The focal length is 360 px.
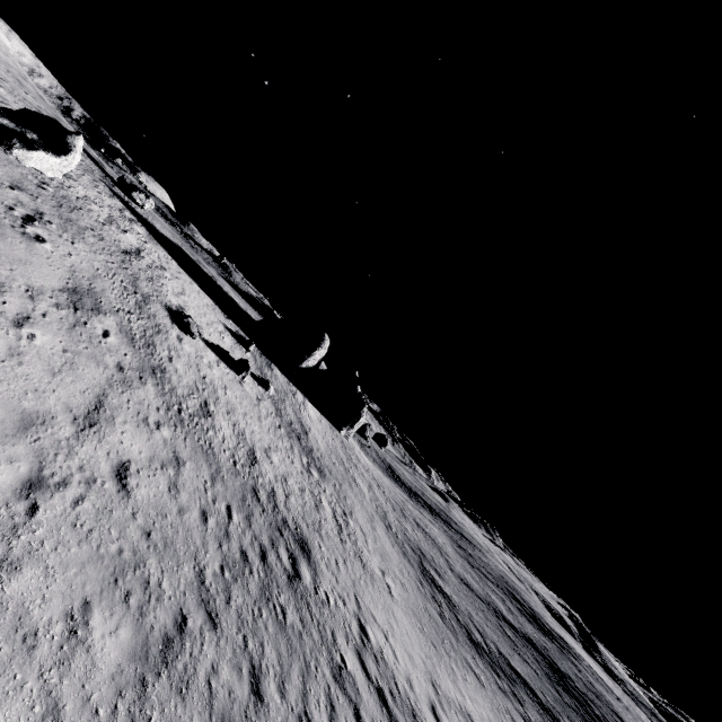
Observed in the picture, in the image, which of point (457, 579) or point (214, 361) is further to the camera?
point (457, 579)

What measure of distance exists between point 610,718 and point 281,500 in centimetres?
4732

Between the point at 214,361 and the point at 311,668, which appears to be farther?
the point at 214,361

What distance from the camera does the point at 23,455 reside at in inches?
316

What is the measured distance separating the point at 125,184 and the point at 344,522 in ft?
110

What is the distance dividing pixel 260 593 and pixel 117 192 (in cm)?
3265

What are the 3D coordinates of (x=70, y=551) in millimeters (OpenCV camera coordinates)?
(-6041, 3953, 7508)

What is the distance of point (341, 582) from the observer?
58.9ft

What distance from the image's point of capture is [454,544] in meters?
62.3

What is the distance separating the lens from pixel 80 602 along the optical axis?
275 inches

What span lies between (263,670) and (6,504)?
746 centimetres

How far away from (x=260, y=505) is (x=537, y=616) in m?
61.0

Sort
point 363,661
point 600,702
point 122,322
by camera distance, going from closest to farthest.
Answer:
point 363,661 → point 122,322 → point 600,702

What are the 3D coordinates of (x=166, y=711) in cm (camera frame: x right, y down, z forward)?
(-374, 673, 694)

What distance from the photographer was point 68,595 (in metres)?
6.89

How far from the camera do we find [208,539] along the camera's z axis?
1159 cm

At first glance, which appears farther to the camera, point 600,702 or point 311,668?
point 600,702

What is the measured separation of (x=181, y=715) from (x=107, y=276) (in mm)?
17819

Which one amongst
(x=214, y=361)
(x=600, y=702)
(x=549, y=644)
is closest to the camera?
(x=214, y=361)

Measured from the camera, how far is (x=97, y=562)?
785 centimetres

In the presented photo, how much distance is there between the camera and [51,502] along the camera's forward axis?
7.87 m

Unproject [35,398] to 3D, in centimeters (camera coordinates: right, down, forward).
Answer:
(-842, 98, 934)

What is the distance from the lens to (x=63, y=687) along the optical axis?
5883mm
